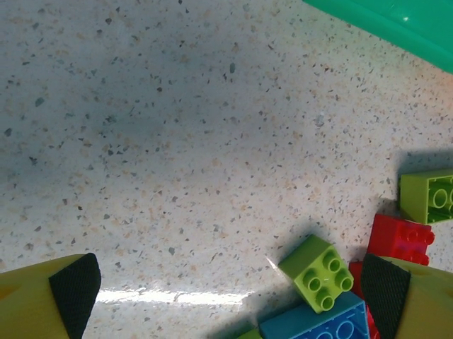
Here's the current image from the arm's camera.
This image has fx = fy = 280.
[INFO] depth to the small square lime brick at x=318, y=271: 159 mm
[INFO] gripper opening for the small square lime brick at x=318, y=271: 31 mm
